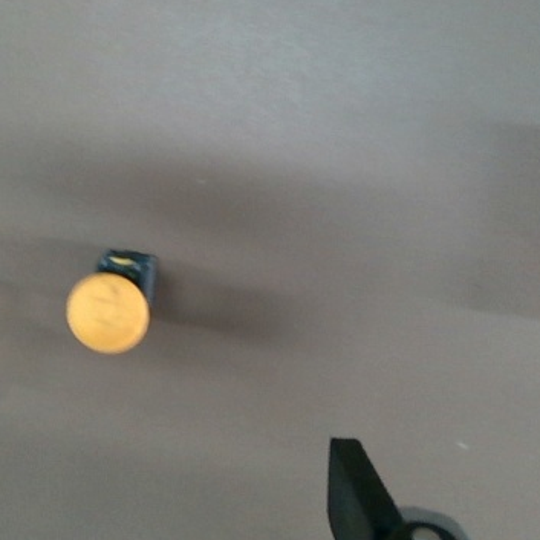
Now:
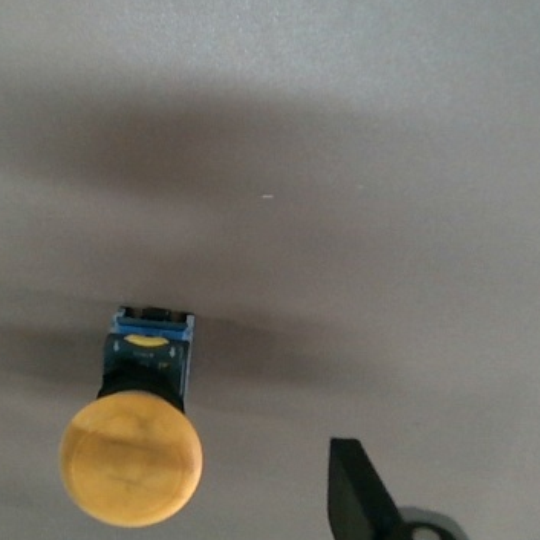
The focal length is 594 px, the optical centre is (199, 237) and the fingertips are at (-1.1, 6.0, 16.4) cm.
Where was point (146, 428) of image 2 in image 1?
[117, 293]
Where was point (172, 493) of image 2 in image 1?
[130, 331]
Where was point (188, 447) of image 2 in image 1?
[140, 305]
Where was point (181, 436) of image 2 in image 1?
[136, 298]
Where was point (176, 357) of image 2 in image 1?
[140, 271]
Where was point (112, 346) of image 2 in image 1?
[101, 261]
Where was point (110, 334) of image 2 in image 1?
[101, 257]
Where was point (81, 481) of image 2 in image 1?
[79, 320]
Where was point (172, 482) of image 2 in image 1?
[130, 324]
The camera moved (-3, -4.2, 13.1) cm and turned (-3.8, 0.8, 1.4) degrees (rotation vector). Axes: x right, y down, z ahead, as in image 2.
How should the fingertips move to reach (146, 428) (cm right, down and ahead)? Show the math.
In image 1: (117, 293)
Lens distortion: small
Corrected for the turn = (117, 293) rotated by (3.8, -0.8, -1.4) degrees = (110, 256)
Shift in y = 256 - 428 = -172 px
Pixels from centre = 256 - 237 = 19 px
Depth = (focal length * move down - pixels from centre * move ahead) / shift = (594 * (-4.2) - 19 * 13.1) / (-172) = (-2494.8 - 248.9) / (-172) = -2743.7 / (-172) = 16.0 cm
Right of the camera = (x - centre x) * depth / focal length = (146 - 199) * 16.0 / 594 = -1.4 cm
Down from the camera = (y - centre y) * depth / focal length = (428 - 237) * 16.0 / 594 = 5.1 cm
Offset = (right, down, depth) - fingertips = (-1.4, 5.1, 16.0) - (-1.1, 6.0, 16.4) = (-0.3, -0.9, -0.4) cm
Between the fingers? yes
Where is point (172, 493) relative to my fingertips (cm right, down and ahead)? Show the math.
In image 1: (130, 331)
Lens distortion: small
Corrected for the turn = (130, 331) rotated by (3.8, -0.8, -1.4) degrees = (124, 293)
Shift in y = 293 - 493 = -200 px
Pixels from centre = 293 - 237 = 56 px
Depth = (focal length * move down - pixels from centre * move ahead) / shift = (594 * (-4.2) - 56 * 13.1) / (-200) = (-2494.8 - 733.6) / (-200) = -3228.4 / (-200) = 16.1 cm
Right of the camera = (x - centre x) * depth / focal length = (172 - 199) * 16.1 / 594 = -0.7 cm
Down from the camera = (y - centre y) * depth / focal length = (493 - 237) * 16.1 / 594 = 6.9 cm
Offset = (right, down, depth) - fingertips = (-0.7, 6.9, 16.1) - (-1.1, 6.0, 16.4) = (0.4, 0.9, -0.3) cm
Between the fingers? yes
